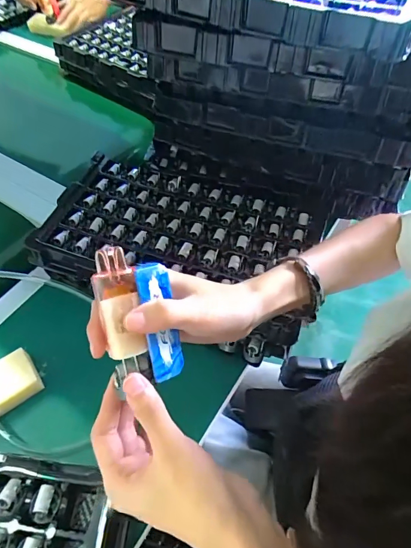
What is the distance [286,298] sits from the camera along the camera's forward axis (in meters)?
0.316

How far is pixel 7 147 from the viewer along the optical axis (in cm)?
159.3

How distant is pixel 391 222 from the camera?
15.38 inches

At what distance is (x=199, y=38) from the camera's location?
0.389m

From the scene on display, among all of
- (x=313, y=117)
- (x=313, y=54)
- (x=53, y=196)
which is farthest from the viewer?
(x=53, y=196)

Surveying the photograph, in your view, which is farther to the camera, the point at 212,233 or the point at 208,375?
the point at 212,233

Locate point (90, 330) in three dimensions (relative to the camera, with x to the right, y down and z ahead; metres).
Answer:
(-0.077, 0.038, 0.254)

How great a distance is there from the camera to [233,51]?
0.393 m

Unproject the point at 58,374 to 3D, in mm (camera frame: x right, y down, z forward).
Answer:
(-178, 120, 459)

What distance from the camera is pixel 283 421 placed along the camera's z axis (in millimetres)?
540

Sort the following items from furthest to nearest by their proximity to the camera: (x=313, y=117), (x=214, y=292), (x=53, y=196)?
(x=53, y=196)
(x=313, y=117)
(x=214, y=292)

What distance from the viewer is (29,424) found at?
427 mm

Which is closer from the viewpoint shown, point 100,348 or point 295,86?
point 100,348

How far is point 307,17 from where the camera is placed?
1.133 ft

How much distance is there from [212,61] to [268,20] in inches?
2.70

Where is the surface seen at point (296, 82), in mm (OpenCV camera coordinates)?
(97, -204, 398)

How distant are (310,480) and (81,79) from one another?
866mm

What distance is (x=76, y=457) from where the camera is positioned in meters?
0.404

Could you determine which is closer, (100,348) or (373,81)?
(100,348)

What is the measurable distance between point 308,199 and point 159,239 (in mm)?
222

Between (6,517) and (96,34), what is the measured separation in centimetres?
92.1

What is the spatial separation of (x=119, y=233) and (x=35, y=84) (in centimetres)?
77.1

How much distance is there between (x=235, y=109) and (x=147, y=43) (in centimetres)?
12.3
